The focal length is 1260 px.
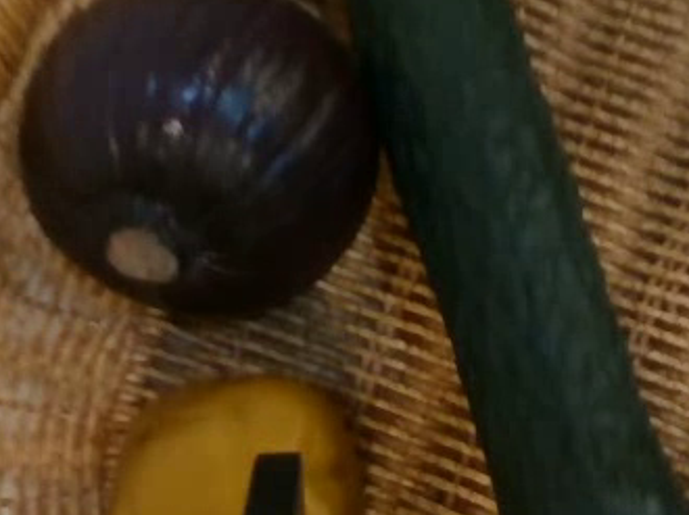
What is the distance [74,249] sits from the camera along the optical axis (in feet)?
0.937

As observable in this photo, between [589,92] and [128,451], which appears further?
[589,92]

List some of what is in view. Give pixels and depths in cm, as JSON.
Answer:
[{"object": "red onion", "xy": [199, 146], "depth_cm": 26.5}, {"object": "yellow fruit", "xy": [222, 491], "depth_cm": 26.2}, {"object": "cucumber", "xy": [510, 251], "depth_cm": 26.3}]

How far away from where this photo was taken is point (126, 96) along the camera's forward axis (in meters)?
0.266

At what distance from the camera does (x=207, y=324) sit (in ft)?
1.071

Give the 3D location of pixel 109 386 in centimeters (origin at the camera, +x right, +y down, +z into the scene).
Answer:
(-6.0, 3.3, 32.2)

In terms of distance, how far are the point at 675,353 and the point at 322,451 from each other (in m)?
0.095

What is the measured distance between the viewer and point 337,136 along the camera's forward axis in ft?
0.913

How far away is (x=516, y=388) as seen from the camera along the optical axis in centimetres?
25.5

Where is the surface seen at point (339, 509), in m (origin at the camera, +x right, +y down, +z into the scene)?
(-0.001, 0.054, 0.267)

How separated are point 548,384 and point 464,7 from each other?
0.294 feet

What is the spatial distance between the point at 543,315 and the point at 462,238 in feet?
0.083

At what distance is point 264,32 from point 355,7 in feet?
0.127

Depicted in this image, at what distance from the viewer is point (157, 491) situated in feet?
0.871

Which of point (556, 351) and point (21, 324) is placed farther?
point (21, 324)

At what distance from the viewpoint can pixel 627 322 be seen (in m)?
0.311

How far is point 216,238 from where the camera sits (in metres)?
0.273
